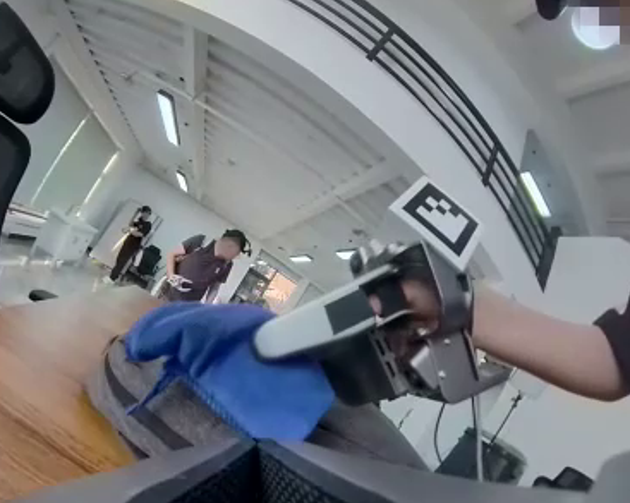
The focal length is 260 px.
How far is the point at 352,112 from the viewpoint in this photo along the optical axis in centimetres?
181.1

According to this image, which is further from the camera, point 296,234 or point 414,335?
point 296,234

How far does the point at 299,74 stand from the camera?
1.698m

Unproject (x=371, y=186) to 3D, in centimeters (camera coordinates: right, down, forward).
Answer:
(56.1, -64.5, 265.2)

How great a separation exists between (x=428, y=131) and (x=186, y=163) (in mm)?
3928

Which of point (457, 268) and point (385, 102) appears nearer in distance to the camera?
point (457, 268)

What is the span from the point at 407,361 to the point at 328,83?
6.318ft

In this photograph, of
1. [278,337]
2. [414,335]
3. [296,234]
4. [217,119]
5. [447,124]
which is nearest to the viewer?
[278,337]

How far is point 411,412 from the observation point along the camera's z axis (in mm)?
2227

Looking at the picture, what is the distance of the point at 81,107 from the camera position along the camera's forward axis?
9.732 feet

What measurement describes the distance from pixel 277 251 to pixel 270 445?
4.818 metres

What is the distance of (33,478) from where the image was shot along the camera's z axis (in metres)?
0.063

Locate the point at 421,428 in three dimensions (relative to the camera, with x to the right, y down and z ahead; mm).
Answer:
(1105, 1607, 2116)

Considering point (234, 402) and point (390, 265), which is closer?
point (234, 402)

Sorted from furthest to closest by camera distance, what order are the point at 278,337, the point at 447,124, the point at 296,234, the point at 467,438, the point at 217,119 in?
1. the point at 296,234
2. the point at 217,119
3. the point at 447,124
4. the point at 467,438
5. the point at 278,337

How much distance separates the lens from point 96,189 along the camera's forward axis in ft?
12.334

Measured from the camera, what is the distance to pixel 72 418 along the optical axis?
0.138m

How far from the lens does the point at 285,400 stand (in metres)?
0.137

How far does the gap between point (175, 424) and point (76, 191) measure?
577.5 centimetres

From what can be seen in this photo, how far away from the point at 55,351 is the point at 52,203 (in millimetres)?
5326

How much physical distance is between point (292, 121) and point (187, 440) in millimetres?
2779

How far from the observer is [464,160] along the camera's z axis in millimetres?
2210

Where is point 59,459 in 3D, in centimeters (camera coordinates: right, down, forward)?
(-18.6, 15.0, 9.2)
